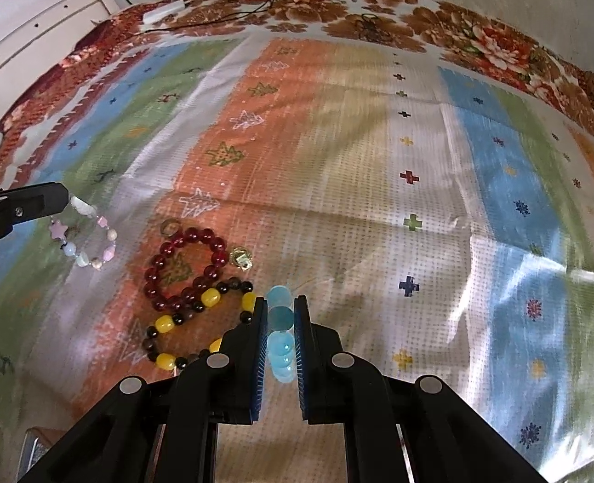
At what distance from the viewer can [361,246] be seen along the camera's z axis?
0.22 meters

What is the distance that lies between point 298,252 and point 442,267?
117mm

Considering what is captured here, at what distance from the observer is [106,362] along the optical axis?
16.8 cm

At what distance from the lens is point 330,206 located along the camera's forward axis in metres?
0.24

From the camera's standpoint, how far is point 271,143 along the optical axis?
0.29 m

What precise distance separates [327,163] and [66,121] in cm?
47.6

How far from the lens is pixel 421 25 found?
1.606 ft

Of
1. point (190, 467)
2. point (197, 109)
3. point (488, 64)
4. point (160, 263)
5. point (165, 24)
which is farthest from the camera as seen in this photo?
point (165, 24)

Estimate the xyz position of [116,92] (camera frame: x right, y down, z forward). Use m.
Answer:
(-0.324, -0.270, 0.381)

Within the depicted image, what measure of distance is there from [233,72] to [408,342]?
0.42 metres

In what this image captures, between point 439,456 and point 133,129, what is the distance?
1.370ft

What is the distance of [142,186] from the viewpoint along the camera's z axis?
0.26 meters

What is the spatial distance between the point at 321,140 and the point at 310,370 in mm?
255

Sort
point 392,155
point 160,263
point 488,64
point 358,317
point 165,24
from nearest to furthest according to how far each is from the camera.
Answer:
point 358,317, point 160,263, point 392,155, point 488,64, point 165,24

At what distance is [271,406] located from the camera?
162 millimetres

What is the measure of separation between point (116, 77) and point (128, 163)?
327mm

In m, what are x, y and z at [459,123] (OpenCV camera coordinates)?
(0.218, -0.155, 0.308)

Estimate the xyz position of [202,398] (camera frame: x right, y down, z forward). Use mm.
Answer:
(-23, 40, 61)

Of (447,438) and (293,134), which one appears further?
(293,134)

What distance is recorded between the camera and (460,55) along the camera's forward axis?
0.45m

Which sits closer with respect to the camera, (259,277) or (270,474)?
(270,474)

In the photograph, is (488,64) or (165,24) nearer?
(488,64)

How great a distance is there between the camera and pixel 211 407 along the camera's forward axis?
0.208ft
